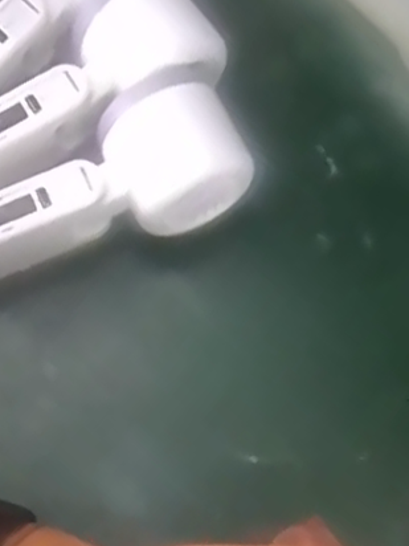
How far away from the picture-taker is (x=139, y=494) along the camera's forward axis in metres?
0.337

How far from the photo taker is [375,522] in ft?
1.108

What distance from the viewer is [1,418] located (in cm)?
34.3

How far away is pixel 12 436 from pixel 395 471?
172 millimetres

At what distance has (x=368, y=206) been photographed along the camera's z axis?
0.398 metres

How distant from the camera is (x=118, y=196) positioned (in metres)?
0.350

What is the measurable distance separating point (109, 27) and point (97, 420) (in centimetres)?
17.7

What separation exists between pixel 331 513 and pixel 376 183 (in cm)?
16.4

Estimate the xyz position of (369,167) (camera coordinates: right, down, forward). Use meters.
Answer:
(0.081, -0.051, 0.405)

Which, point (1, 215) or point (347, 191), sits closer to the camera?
point (1, 215)

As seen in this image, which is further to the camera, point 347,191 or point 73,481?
point 347,191

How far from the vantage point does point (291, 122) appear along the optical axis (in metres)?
0.407

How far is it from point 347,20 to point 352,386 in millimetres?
193

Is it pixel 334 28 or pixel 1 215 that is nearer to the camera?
pixel 1 215

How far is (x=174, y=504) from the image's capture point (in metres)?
0.336

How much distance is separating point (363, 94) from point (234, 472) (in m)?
0.202

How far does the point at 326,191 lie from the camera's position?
39.8 cm

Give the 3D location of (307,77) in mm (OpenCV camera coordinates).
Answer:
(51, -97, 415)

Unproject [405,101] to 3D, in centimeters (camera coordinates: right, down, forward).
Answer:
(9.9, -8.4, 41.4)

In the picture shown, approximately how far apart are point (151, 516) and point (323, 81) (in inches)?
9.17

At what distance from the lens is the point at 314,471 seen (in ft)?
1.136
